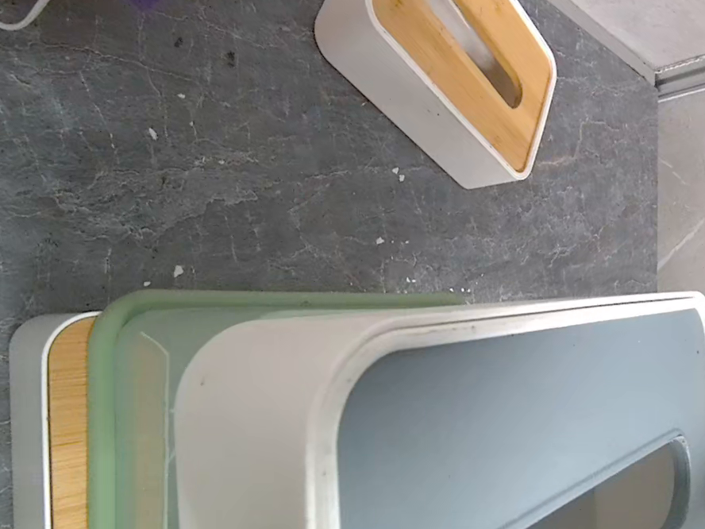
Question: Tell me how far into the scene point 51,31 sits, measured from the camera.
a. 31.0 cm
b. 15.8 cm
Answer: a

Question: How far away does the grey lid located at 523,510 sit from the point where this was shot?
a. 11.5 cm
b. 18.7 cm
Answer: a

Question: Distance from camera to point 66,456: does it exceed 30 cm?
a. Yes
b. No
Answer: b

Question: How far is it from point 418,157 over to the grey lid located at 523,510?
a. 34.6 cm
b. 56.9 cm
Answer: a

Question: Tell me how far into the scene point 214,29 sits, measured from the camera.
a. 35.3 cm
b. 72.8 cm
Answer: a

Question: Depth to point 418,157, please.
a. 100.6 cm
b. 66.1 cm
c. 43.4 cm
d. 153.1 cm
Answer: c

